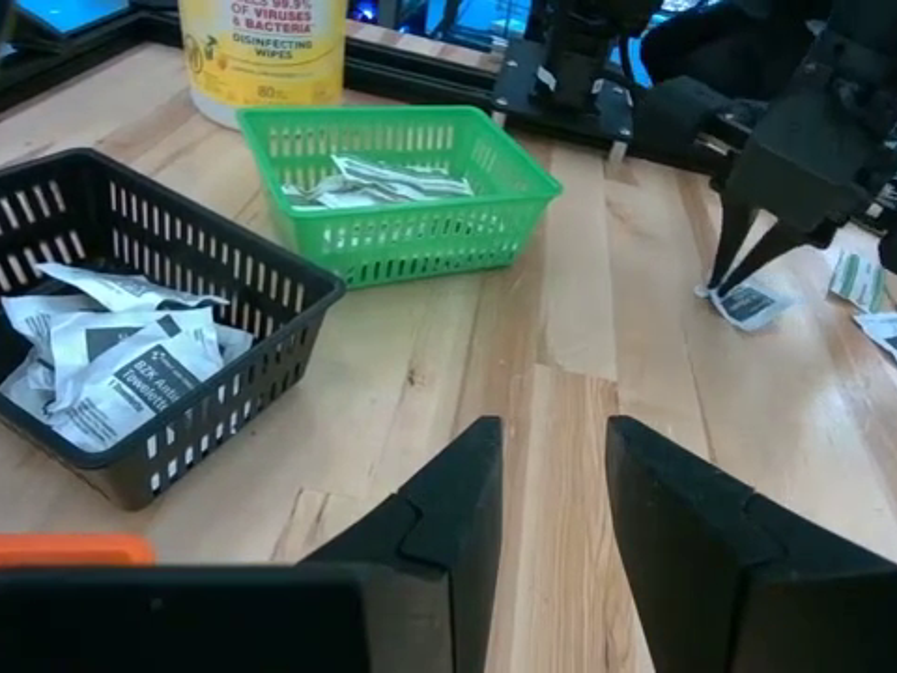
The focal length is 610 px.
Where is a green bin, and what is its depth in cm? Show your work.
Position in the image: (397, 242)
Opposite edges: (270, 197), (554, 197)
Apparent span = 554 − 270 = 284 px
True span ≈ 15.0 cm
Distance from the camera = focal length × true span / apparent span = 610 × 15.0 / 284 = 32.2 cm
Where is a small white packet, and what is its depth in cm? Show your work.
Position in the image: (858, 279)
Opposite edges: (833, 273), (885, 290)
Apparent span = √((885 − 833)² + (290 − 273)²) = 55 px
True span ≈ 4.2 cm
Distance from the camera = focal length × true span / apparent span = 610 × 4.2 / 55 = 46.6 cm
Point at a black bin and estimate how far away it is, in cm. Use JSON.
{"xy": [64, 208], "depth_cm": 27.9}
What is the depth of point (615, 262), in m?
0.407
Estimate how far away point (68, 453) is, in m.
0.169
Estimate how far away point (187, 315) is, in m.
0.243
